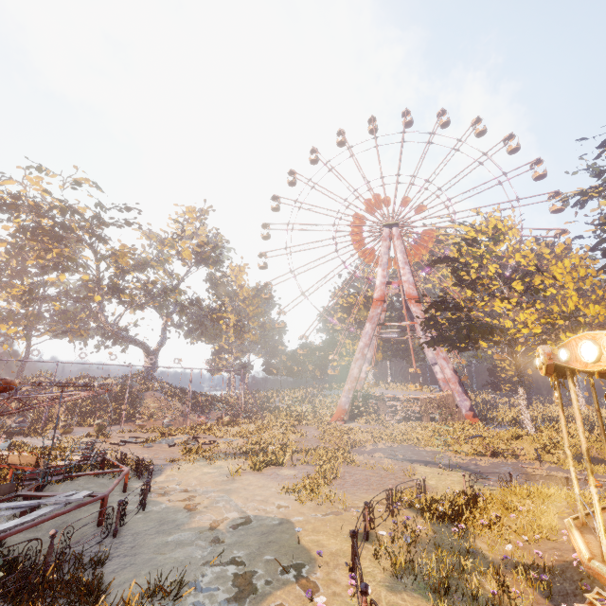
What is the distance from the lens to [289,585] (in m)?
6.67

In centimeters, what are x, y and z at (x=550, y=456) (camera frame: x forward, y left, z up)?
(2122, -1734, -1078)

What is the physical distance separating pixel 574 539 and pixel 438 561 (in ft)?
10.8

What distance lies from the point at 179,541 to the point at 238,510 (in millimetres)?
2462

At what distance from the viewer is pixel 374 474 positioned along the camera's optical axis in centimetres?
1494

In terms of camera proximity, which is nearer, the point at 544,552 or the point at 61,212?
the point at 544,552

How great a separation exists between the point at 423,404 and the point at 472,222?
865 inches

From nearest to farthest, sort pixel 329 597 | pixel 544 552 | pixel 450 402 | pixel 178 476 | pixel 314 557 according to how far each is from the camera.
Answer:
pixel 329 597 → pixel 314 557 → pixel 544 552 → pixel 178 476 → pixel 450 402

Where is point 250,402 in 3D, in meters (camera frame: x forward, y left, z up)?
(55.75, 9.67, -18.38)

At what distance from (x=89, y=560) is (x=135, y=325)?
45051mm

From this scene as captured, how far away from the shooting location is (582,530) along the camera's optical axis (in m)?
6.43

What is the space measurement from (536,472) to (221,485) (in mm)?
18012

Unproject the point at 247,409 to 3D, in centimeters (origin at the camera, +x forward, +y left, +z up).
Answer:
(4903, 896, -1724)

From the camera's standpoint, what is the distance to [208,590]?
21.3 feet

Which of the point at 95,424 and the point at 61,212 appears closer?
the point at 95,424

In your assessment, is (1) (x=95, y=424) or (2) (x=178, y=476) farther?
(1) (x=95, y=424)

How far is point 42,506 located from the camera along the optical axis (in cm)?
1103

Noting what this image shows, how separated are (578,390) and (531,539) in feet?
190

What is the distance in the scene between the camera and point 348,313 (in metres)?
54.4

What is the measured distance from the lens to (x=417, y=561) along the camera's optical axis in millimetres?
7758

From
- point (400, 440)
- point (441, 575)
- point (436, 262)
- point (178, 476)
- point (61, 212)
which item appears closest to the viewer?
point (441, 575)

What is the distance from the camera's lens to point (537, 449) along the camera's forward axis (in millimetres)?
21672

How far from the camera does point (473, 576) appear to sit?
693 centimetres
